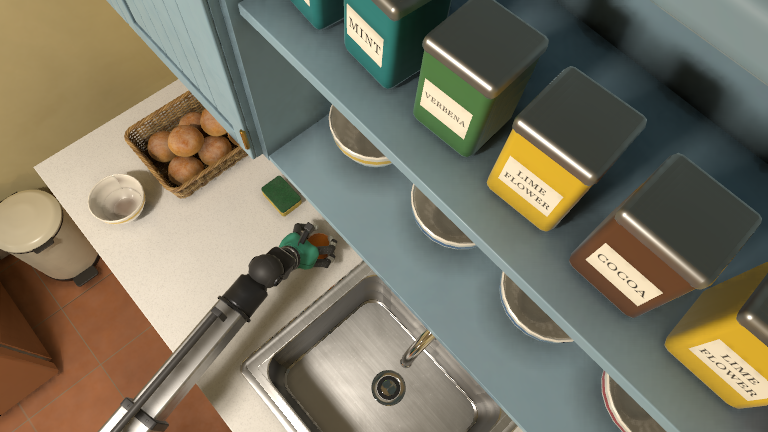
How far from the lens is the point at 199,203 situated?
141.9cm

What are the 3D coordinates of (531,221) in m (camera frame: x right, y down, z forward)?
(0.124, 0.005, 0.450)

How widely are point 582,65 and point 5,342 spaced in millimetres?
2018

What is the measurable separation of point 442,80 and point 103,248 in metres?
1.217

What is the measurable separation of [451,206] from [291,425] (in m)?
0.929

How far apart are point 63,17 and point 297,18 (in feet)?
5.061

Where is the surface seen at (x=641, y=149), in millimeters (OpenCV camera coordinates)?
(238, -62, 495)

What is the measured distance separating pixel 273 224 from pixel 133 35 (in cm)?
104.4

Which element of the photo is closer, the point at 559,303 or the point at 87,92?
the point at 559,303

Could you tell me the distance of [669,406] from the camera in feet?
1.321

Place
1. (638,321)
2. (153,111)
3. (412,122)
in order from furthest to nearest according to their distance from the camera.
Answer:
(153,111)
(412,122)
(638,321)

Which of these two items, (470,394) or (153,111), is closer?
(470,394)

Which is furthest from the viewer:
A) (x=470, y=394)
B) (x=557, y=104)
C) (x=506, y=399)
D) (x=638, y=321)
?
(x=470, y=394)

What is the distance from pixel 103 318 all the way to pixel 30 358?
1.054ft

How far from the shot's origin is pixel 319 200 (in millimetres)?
777

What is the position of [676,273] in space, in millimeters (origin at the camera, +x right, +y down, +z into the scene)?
(189, 37, 346)

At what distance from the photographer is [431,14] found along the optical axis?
44.6cm

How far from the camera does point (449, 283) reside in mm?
737

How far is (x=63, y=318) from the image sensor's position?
7.105ft

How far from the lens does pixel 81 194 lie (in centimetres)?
141.0

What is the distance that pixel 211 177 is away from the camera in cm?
142.5

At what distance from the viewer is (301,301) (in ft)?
4.356

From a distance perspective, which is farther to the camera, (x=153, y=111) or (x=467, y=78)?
(x=153, y=111)
